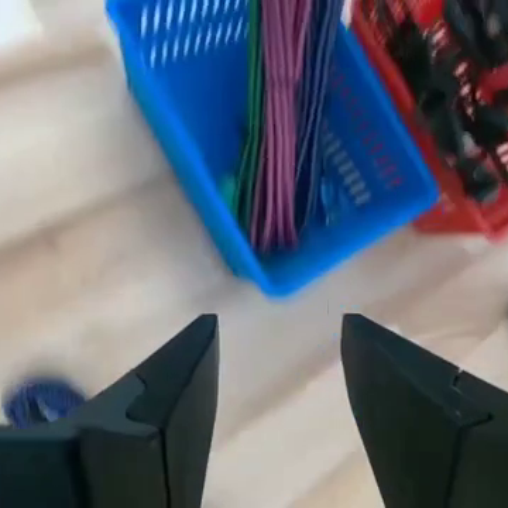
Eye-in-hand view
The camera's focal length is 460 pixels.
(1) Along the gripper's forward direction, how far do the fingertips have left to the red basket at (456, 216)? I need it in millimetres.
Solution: 150 millimetres.
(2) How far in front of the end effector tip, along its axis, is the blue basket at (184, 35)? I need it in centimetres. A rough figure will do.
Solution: Roughly 17 centimetres.
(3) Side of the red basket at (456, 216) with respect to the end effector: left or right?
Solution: Right, I think.
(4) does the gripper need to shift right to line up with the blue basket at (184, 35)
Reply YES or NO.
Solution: NO.
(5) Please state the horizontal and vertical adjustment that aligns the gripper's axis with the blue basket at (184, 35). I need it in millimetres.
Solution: It's 41 millimetres left and 84 millimetres up in the gripper's frame.
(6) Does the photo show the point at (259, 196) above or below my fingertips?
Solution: In the photo, the point at (259, 196) is above the fingertips.
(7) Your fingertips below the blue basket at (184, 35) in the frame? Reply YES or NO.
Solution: YES.
